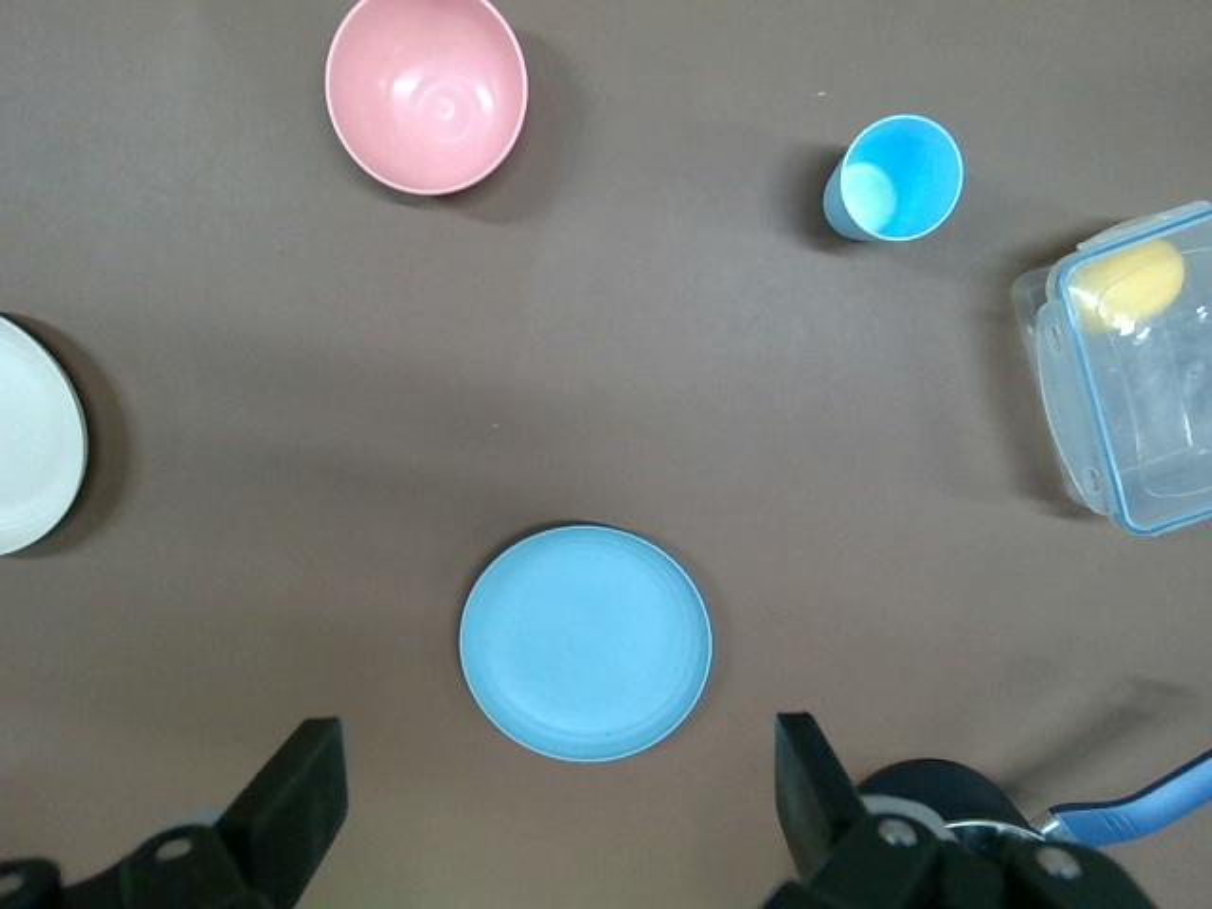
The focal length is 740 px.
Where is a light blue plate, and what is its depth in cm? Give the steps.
Pixel: (588, 629)
Opposite edges: (461, 642), (711, 642)
Apparent size = 711 - 461 = 250 px
Physical size ~ 20.3 cm
Depth = focal length * physical size / apparent size = 740 * 20.3 / 250 = 60.1 cm
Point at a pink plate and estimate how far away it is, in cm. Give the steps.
Pixel: (427, 74)
Opposite edges: (326, 97), (527, 97)
Apparent size = 527 - 326 = 201 px
Physical size ~ 13.6 cm
Depth = focal length * physical size / apparent size = 740 * 13.6 / 201 = 50.1 cm
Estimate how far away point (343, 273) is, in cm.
55.9
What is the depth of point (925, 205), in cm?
49.6
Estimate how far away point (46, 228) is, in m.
0.56
